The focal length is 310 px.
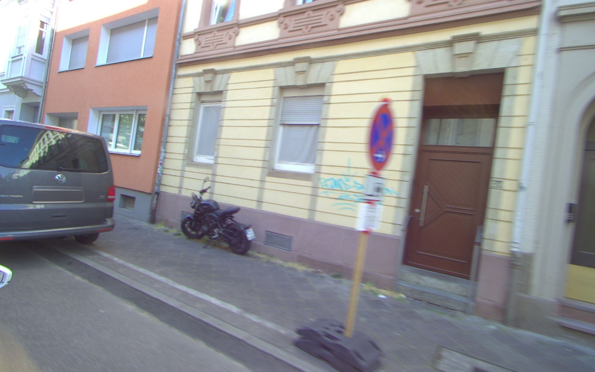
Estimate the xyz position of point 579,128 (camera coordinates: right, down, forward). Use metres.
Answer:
(3.78, -0.85, 4.12)

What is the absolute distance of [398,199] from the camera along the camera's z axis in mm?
5073

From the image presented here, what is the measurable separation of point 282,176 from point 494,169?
3735mm

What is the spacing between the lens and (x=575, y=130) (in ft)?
13.1

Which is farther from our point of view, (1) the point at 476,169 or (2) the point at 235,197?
(2) the point at 235,197

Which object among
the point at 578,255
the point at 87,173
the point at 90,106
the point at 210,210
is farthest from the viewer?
the point at 90,106

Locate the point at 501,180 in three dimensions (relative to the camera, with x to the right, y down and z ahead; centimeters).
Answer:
(289, -19, 436)

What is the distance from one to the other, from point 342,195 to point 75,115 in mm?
10931

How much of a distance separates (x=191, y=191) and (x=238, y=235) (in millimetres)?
2509

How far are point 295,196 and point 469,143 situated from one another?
3.21 m

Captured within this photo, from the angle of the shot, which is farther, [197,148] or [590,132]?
[197,148]

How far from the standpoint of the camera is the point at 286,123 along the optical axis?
6599mm

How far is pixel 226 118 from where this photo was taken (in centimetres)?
721

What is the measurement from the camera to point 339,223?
5.60m

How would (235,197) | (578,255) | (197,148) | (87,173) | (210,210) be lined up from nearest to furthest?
(578,255) → (87,173) → (210,210) → (235,197) → (197,148)

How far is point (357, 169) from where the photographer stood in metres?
5.48

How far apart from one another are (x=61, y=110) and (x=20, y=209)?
9.35m

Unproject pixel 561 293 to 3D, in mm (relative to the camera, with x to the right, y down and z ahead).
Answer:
(3615, 1313, 4200)

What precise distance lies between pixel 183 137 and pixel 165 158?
82 cm

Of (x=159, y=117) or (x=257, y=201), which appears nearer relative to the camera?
(x=257, y=201)

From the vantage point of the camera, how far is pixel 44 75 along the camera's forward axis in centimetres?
1261

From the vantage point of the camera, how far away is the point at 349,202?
18.0 ft

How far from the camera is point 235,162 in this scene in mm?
6994
